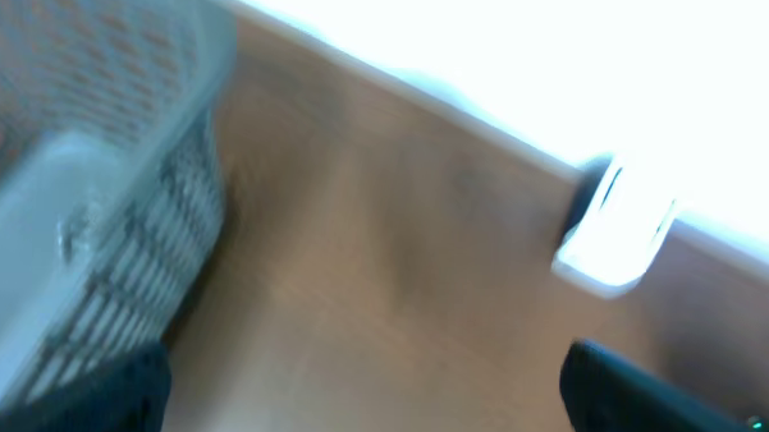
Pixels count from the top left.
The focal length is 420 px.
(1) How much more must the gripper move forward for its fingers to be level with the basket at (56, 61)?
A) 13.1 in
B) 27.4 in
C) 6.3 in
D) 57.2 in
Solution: A)
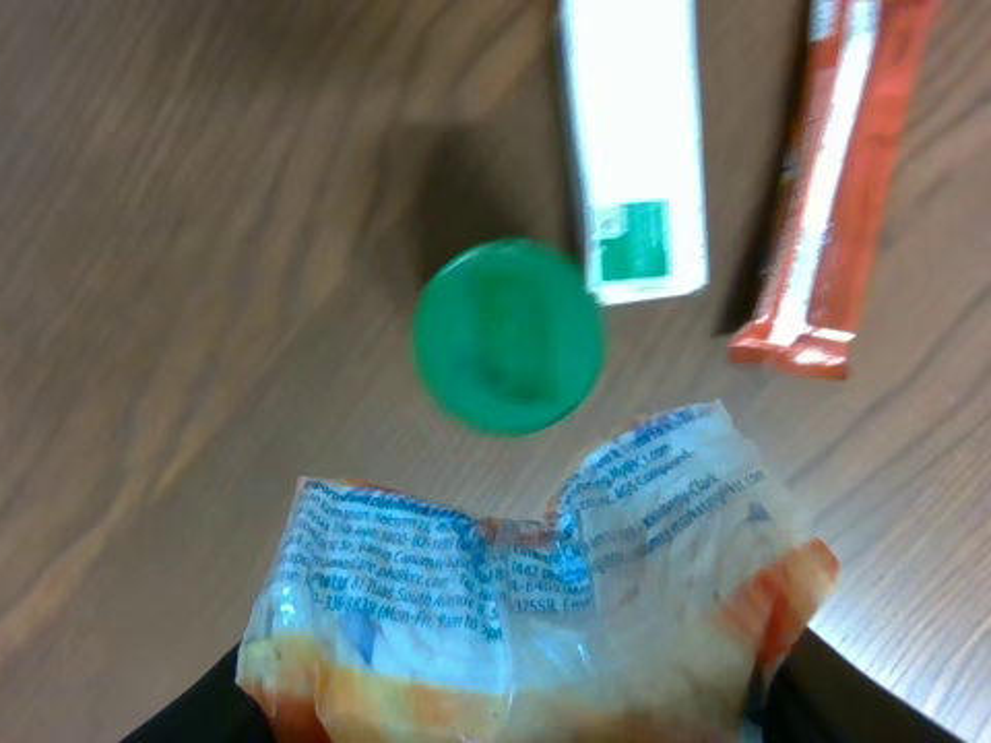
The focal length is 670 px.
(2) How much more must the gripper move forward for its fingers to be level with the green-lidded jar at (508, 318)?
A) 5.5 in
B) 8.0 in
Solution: A)
